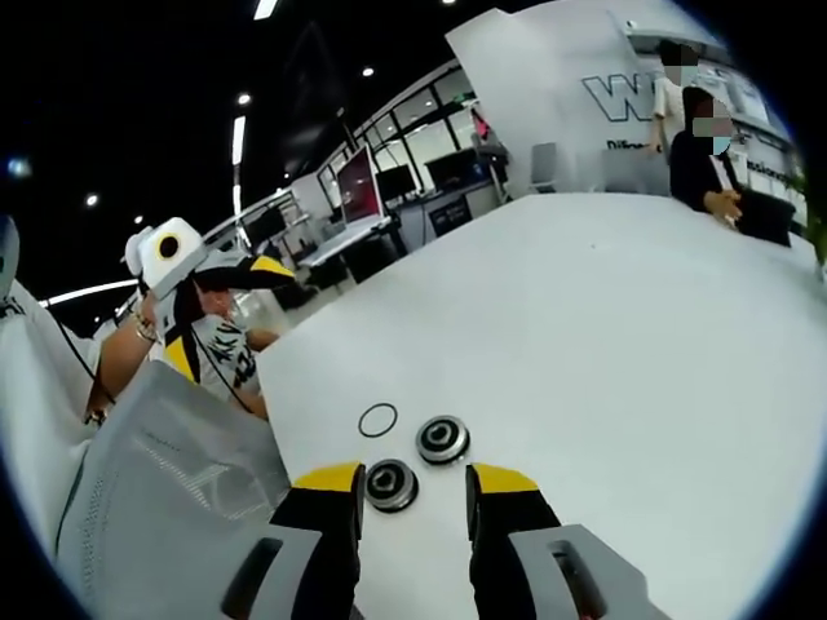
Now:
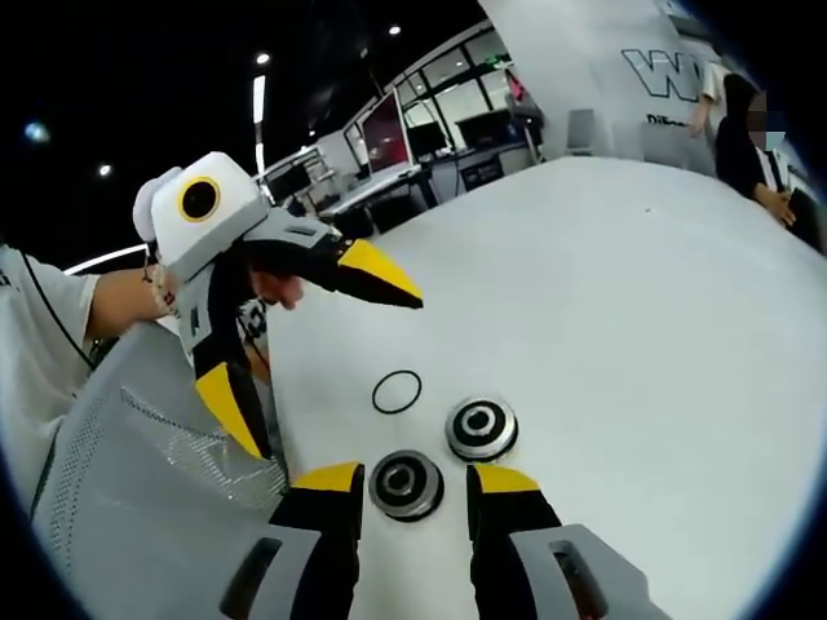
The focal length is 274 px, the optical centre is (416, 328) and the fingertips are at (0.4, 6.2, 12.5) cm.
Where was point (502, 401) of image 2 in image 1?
[457, 419]
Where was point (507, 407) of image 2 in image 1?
[460, 423]
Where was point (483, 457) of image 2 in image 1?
[445, 459]
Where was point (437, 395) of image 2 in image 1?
[409, 421]
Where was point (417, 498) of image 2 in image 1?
[397, 493]
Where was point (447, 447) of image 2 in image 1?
[419, 456]
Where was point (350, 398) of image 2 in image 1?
[340, 425]
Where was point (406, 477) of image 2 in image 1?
[389, 478]
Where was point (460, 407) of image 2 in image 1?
[426, 425]
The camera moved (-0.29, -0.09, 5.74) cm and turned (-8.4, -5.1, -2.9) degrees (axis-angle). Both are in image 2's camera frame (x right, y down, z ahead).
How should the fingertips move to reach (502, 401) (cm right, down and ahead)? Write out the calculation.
Match in image 1: (457, 419)
Lens distortion: too large to triangulate
Estimated depth ≈ 14.9 cm
Right of the camera ≈ 4.9 cm
Down from the camera ≈ 4.2 cm
From the fingertips = (right, down, depth) − fingertips = (4.9, 4.2, 14.9) − (0.4, 6.2, 12.5) = (4.5, -2.0, 2.4) cm
Is that point where the fingertips would close? no
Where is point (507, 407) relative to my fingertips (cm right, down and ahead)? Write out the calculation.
Match in image 1: (460, 423)
Lens distortion: too large to triangulate
Estimated depth ≈ 14.4 cm
Right of the camera ≈ 5.1 cm
Down from the camera ≈ 4.4 cm
From the fingertips = (right, down, depth) − fingertips = (5.1, 4.4, 14.4) − (0.4, 6.2, 12.5) = (4.7, -1.8, 1.9) cm
Is that point where the fingertips would close? no
